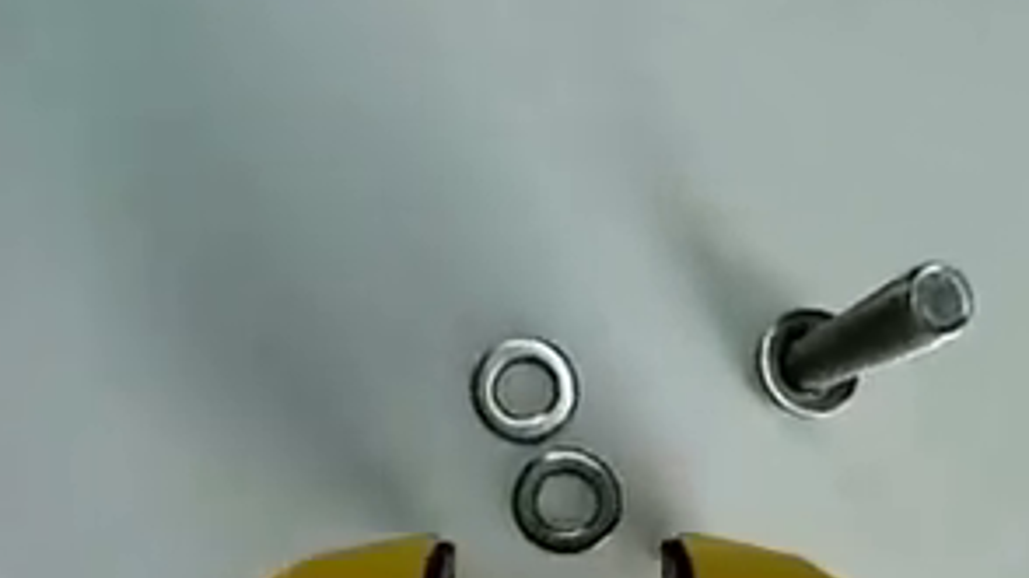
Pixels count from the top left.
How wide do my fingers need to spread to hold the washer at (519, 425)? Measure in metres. 0.019 m
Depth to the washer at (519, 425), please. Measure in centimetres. 13.2 cm
